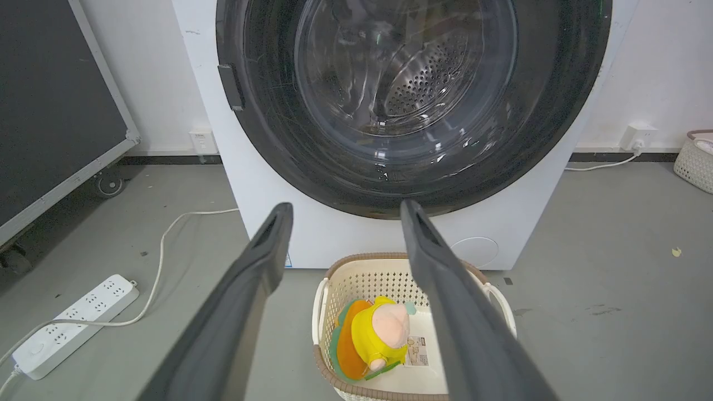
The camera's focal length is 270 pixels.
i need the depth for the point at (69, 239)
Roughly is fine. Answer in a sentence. It's roughly 84 cm from the lens.
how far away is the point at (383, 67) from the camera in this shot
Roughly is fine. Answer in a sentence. The camera is 42 cm from the point at (383, 67).
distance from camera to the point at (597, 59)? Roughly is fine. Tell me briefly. About 31 cm.
